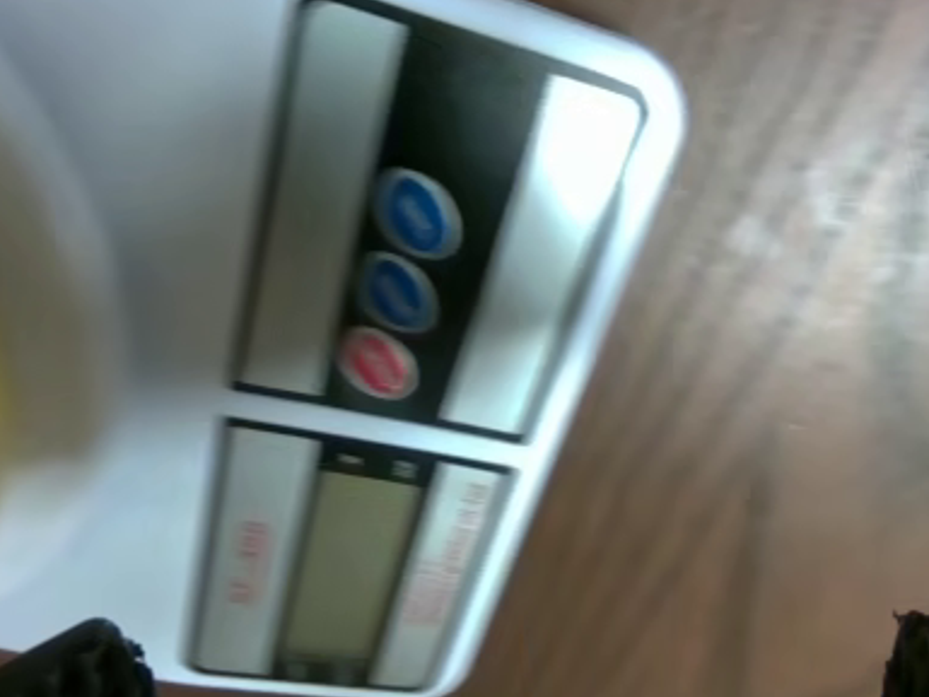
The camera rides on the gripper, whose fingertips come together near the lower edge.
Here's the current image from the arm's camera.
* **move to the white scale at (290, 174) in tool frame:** left: 3 centimeters, up: 5 centimeters, forward: 5 centimeters
